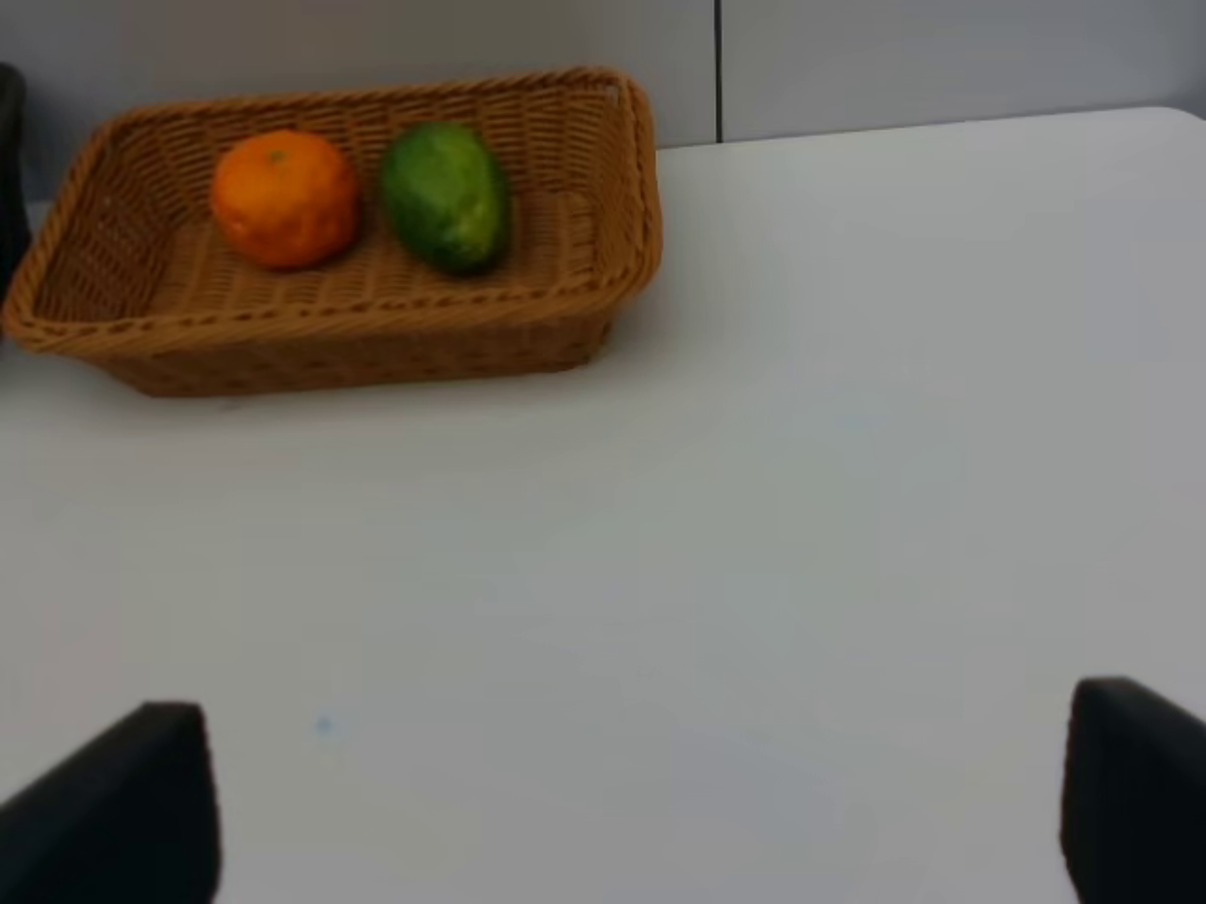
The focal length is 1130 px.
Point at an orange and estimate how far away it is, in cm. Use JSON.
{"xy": [287, 193], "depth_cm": 57.0}
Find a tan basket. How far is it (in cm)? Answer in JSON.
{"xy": [132, 287], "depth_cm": 58.7}
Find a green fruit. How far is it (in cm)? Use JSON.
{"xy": [445, 189], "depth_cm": 55.7}
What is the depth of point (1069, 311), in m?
0.538
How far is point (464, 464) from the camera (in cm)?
50.1
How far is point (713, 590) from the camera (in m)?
0.441
